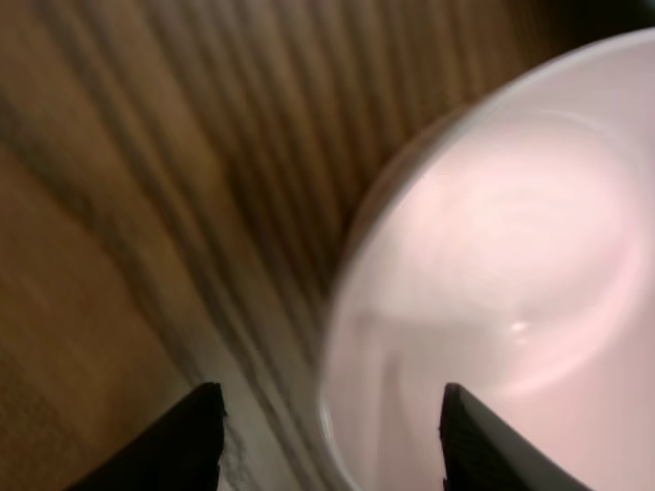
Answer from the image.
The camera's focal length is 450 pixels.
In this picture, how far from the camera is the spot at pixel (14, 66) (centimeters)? roughly 10 cm
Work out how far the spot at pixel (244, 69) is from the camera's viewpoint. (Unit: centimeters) roughly 10 cm
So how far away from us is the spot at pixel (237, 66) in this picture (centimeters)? roughly 10 cm
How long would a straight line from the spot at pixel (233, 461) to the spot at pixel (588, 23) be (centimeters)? roughly 16 cm
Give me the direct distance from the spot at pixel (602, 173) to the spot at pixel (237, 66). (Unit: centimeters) roughly 10 cm
